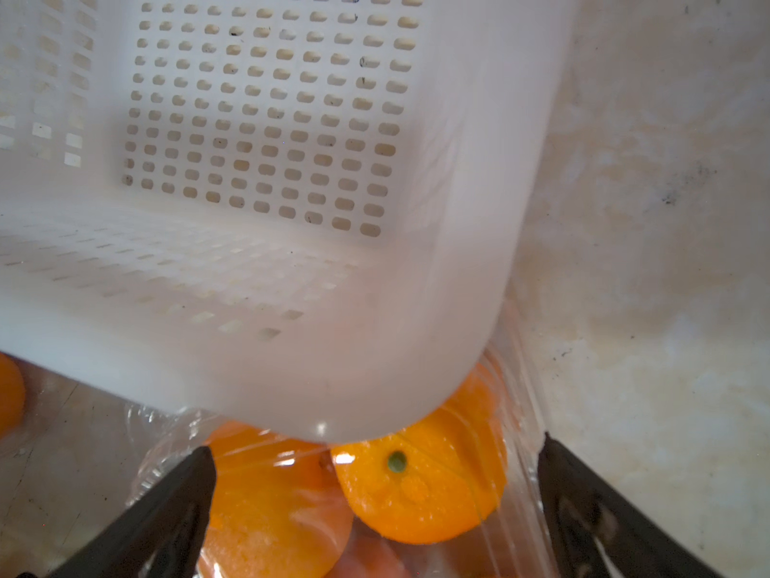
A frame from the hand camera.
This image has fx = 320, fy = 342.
Measured sideways from the fingers, the position of the orange near (424, 478) is 2.0 centimetres right.
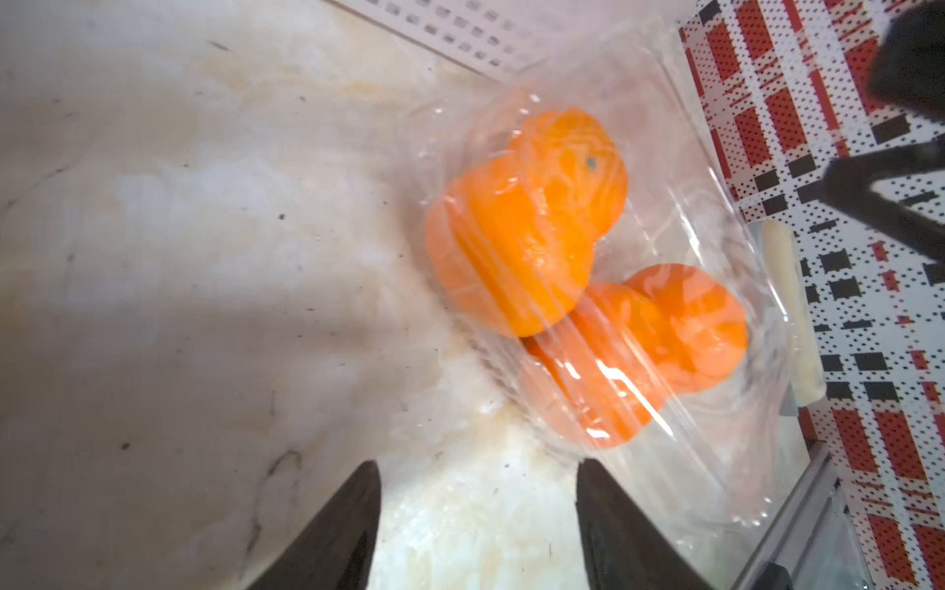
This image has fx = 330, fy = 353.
Measured sideways from the fingers, the position of the orange near (572, 170) is 4.0 centimetres right.
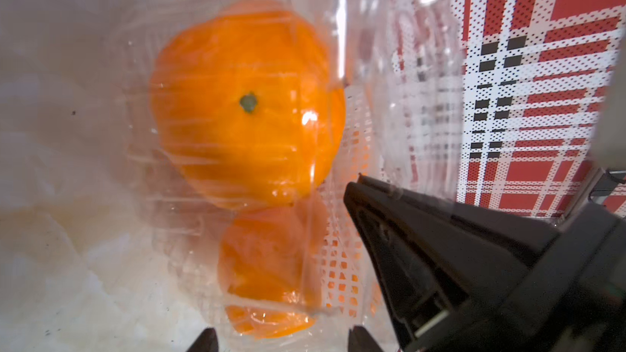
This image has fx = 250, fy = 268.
Measured sideways from the fingers, the position of the orange near (249, 113) is 1.3 centimetres left.
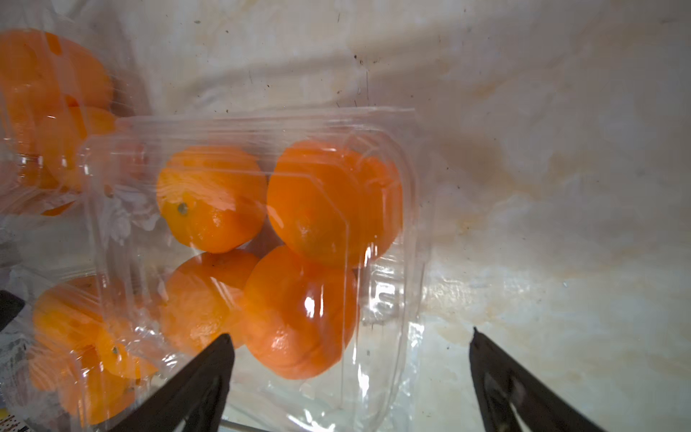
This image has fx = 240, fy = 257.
Measured sideways from the fingers, the position of the container near (241, 233) is 7.9 centimetres left.
